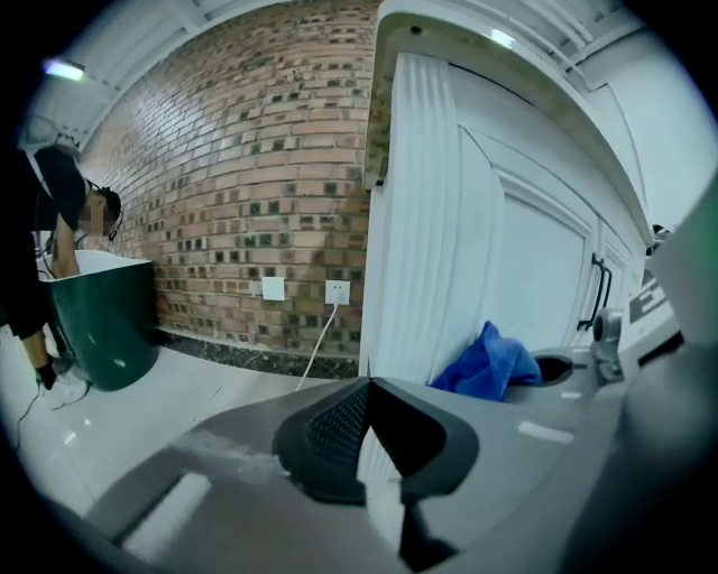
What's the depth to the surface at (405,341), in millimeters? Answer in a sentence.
The distance between the lens and the surface at (405,341) is 132 millimeters.
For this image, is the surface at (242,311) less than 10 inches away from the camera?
no
